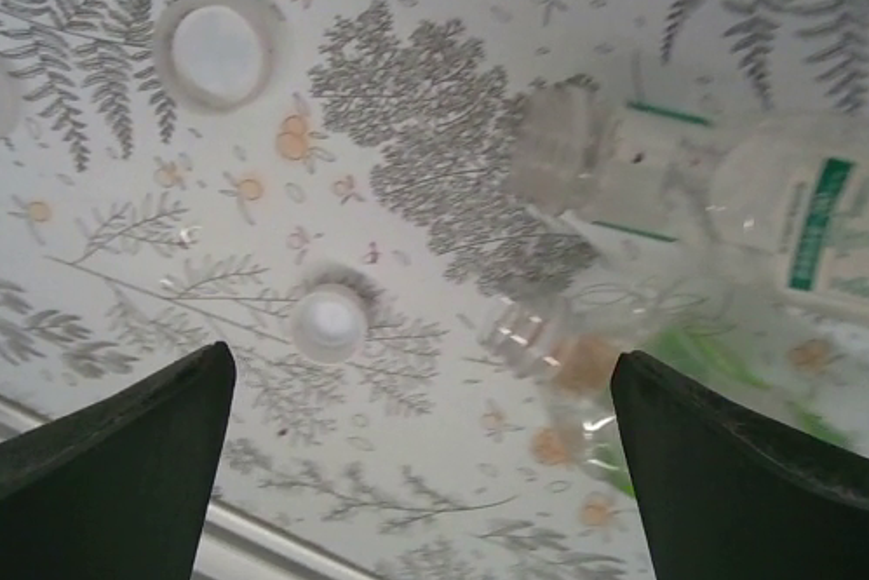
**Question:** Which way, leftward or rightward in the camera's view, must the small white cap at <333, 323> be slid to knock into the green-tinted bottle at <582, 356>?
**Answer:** Rightward.

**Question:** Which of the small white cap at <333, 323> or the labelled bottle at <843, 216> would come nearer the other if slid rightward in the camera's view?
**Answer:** The small white cap.

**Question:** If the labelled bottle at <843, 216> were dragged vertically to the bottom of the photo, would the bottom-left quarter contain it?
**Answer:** No.

